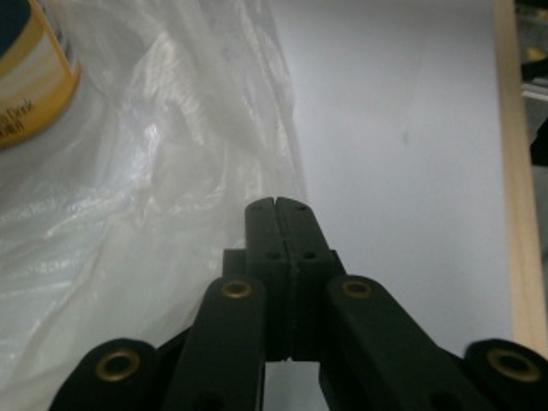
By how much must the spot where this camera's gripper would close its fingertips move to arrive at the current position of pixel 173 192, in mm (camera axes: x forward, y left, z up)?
(-11, 27, 11)

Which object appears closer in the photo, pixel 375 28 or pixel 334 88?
pixel 334 88

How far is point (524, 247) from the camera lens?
13.5 centimetres

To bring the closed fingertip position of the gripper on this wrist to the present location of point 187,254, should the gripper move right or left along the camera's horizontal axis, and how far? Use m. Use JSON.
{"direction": "left", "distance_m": 0.021}

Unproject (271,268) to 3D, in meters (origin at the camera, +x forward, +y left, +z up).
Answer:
(0.079, 0.001, -0.013)

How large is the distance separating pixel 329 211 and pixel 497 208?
2.48 inches

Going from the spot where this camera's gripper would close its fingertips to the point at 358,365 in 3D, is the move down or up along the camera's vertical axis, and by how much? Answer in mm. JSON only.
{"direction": "down", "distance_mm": 18}

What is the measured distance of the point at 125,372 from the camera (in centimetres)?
5.4

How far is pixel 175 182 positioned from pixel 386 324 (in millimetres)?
68

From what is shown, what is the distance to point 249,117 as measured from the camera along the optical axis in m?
0.126

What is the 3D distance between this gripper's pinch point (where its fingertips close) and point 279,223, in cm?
2.2

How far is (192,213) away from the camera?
0.100 meters

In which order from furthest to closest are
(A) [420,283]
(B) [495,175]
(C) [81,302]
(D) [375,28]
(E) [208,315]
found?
1. (D) [375,28]
2. (B) [495,175]
3. (A) [420,283]
4. (C) [81,302]
5. (E) [208,315]

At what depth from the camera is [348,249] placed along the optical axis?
0.403 ft

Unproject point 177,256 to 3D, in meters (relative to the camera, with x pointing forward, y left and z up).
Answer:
(0.092, 0.025, -0.013)

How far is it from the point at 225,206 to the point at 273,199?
1.4 cm

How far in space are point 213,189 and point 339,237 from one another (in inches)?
1.78

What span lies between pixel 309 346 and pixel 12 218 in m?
0.096

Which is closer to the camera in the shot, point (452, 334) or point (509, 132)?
point (452, 334)

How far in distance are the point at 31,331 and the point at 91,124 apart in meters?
0.071

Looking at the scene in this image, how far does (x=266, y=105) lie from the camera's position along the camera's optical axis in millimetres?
138

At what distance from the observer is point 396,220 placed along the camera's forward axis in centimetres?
13.1

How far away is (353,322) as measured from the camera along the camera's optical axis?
6.4 cm

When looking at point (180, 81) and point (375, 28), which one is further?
point (375, 28)

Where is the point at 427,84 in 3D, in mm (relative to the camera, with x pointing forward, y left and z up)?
(165, -65, 52)

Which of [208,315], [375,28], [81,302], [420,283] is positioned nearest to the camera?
[208,315]

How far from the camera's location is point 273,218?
94 mm
